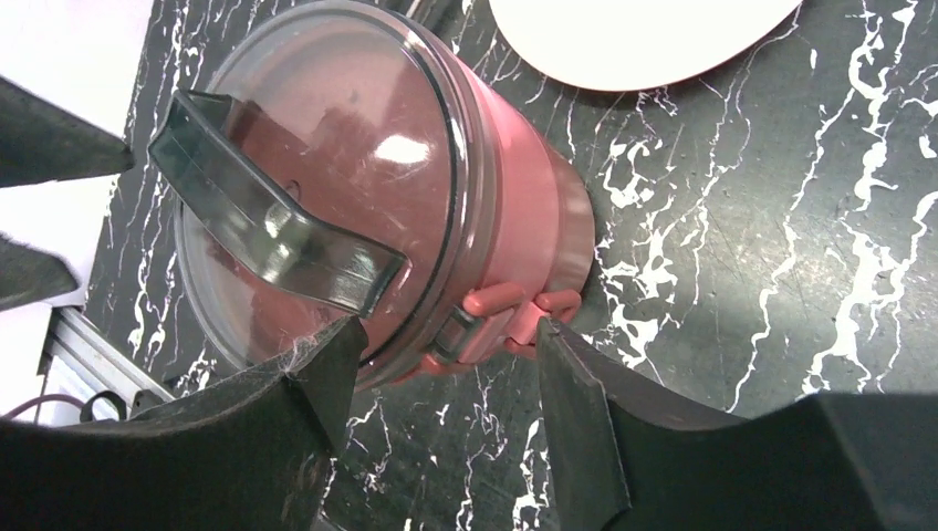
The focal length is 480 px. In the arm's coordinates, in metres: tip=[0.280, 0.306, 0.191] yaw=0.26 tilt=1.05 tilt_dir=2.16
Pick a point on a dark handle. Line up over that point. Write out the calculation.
Dark handle: pixel (318, 260)
Spot straight below the gripper: (444, 327)
Gap right in the image ≈ -0.022 m
Gap up in the image ≈ 0.019 m
Image right, in the arm's axes = (cos(yaw), sin(yaw)) = (cos(0.26), sin(0.26)) = (0.966, 0.257)
Image up, in the arm's axes = (-sin(yaw), cos(yaw)) = (-0.257, 0.966)
Move = gap right × image right + gap up × image up = -0.022 × (0.966, 0.257) + 0.019 × (-0.257, 0.966) = (-0.026, 0.013) m
Goal = tip + move = (0.280, 0.306) + (-0.026, 0.013) = (0.254, 0.319) m
Length of the move = √((-0.026)² + 0.013²) = 0.029 m
Already lined up (within 0.02 m)? 0.029 ≥ 0.02, so no
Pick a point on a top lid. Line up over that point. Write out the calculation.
Top lid: pixel (304, 155)
Spot straight below the gripper: (444, 327)
Gap right in the image ≈ -0.052 m
Gap up in the image ≈ 0.061 m
Image right, in the arm's axes = (cos(yaw), sin(yaw)) = (cos(0.26), sin(0.26)) = (0.966, 0.257)
Image up, in the arm's axes = (-sin(yaw), cos(yaw)) = (-0.257, 0.966)
Move = gap right × image right + gap up × image up = -0.052 × (0.966, 0.257) + 0.061 × (-0.257, 0.966) = (-0.066, 0.046) m
Goal = tip + move = (0.280, 0.306) + (-0.066, 0.046) = (0.214, 0.352) m
Length of the move = √((-0.066)² + 0.046²) = 0.080 m
Already lined up (within 0.02 m)? 0.080 ≥ 0.02, so no
